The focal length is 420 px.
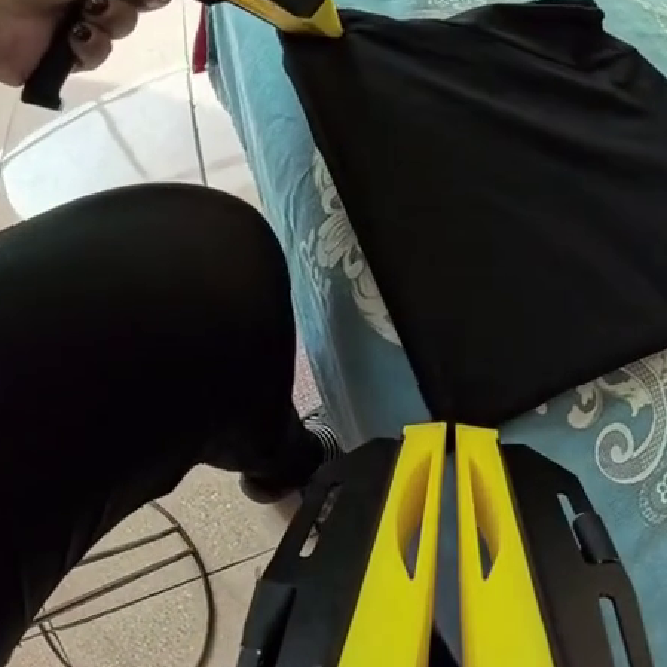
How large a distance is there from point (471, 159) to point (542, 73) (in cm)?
16.5

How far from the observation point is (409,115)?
372mm

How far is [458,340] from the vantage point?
297 millimetres

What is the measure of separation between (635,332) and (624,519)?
0.16 meters

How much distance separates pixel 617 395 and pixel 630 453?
0.162 feet

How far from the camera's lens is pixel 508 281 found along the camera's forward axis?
0.31m

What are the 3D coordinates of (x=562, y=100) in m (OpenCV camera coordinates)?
(0.218, -0.264, 0.373)

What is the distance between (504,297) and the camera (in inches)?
11.93

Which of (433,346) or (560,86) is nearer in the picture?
(433,346)

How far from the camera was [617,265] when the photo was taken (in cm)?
30.8

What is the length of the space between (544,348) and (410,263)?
122 millimetres

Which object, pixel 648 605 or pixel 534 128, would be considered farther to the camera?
pixel 534 128

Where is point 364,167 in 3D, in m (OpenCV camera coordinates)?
(0.021, -0.144, 0.356)

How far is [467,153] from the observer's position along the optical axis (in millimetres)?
353

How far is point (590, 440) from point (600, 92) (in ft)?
1.24

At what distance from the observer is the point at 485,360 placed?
0.949 feet

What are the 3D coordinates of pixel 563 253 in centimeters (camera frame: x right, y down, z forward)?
(18.5, -7.6, 31.3)

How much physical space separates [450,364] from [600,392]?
0.13 m

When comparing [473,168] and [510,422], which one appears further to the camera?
[473,168]

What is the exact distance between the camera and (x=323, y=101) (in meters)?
0.38

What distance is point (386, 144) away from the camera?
1.187 ft
